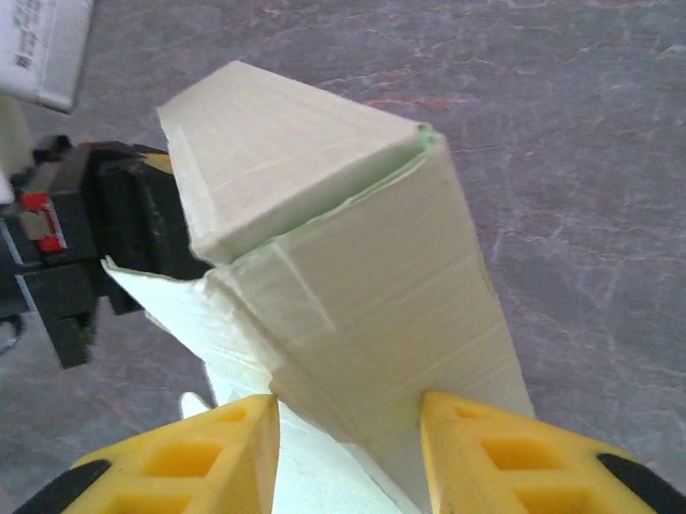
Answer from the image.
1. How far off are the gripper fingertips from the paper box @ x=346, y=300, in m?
0.04 m
